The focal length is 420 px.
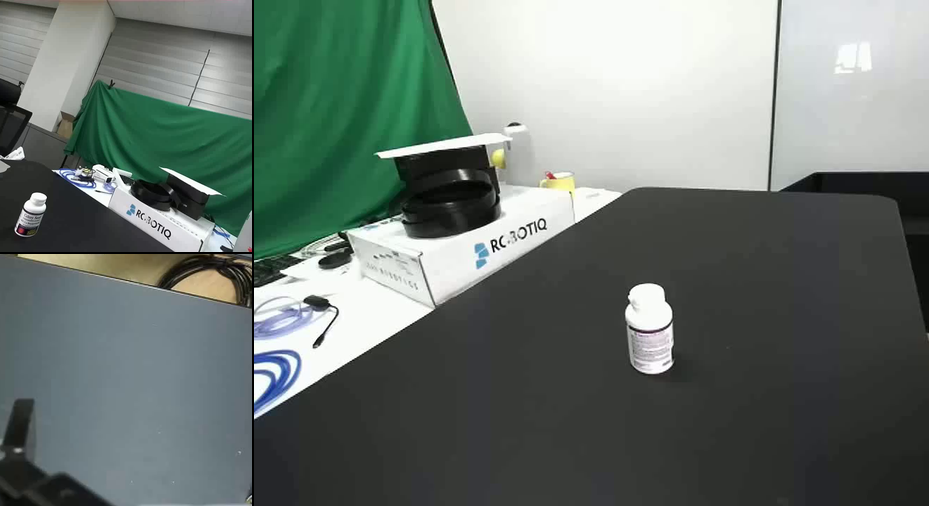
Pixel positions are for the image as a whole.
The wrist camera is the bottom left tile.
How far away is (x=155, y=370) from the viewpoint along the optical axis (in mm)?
645

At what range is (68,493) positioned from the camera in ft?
0.303

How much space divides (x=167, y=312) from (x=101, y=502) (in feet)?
1.804

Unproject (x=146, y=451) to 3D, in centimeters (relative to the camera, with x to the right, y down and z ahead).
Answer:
(3.0, 11.3, 68.0)

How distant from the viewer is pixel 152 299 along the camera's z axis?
2.035ft

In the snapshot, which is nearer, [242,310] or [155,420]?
[242,310]

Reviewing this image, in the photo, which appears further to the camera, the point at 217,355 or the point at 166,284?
the point at 166,284

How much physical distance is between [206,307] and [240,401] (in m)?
0.146

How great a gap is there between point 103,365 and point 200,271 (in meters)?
0.819

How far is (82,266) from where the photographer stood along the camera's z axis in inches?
55.56

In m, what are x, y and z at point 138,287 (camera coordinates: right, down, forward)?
(0.017, -0.136, 0.619)

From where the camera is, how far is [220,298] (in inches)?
54.18

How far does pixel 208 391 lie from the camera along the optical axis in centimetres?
64.7

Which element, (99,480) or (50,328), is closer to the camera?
(50,328)

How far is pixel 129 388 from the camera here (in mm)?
656

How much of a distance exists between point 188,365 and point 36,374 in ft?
0.770

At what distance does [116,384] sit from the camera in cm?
65.6
